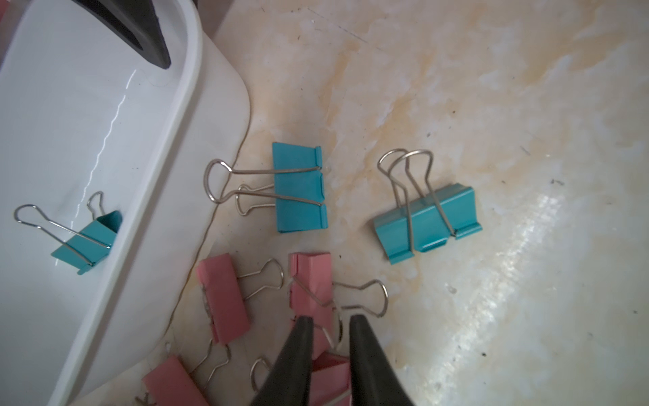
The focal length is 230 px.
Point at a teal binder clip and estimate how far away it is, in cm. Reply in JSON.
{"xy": [420, 224], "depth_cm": 11.9}
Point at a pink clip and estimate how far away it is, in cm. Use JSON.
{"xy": [215, 269], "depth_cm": 14.8}
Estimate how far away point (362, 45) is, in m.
0.155
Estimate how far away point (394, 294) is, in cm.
13.3
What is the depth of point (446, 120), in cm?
13.5
